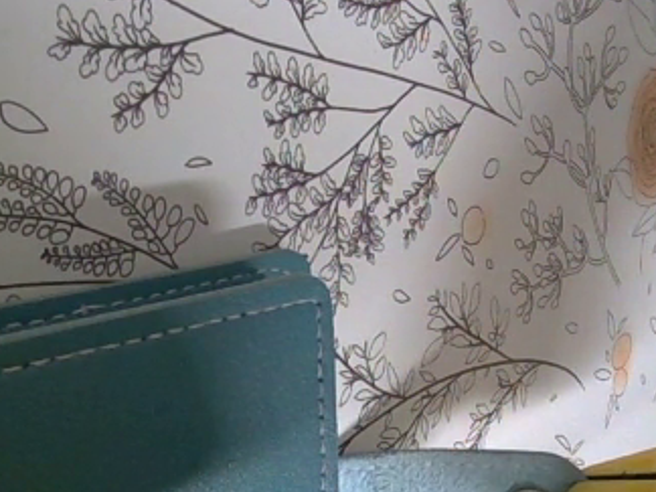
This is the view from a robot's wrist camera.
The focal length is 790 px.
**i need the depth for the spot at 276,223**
Around 13.5 centimeters.

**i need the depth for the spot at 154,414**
Around 10.6 centimeters.

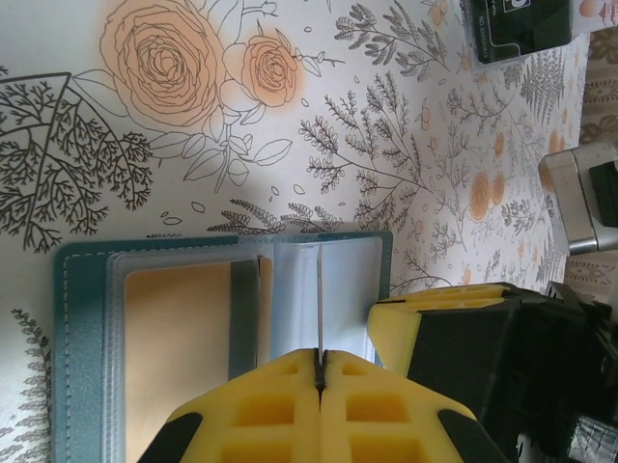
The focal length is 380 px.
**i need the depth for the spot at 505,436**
Around 14.2 centimeters.

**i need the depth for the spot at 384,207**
Around 21.1 centimeters.

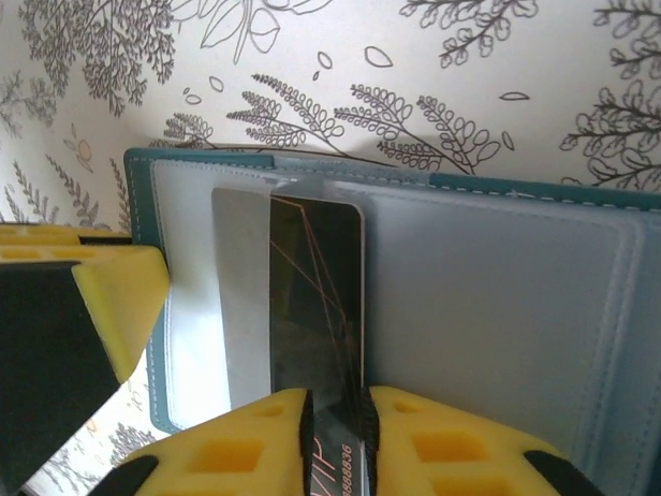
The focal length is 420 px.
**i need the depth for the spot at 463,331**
Around 8.4 centimeters.

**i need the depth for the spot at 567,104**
Around 7.3 centimeters.

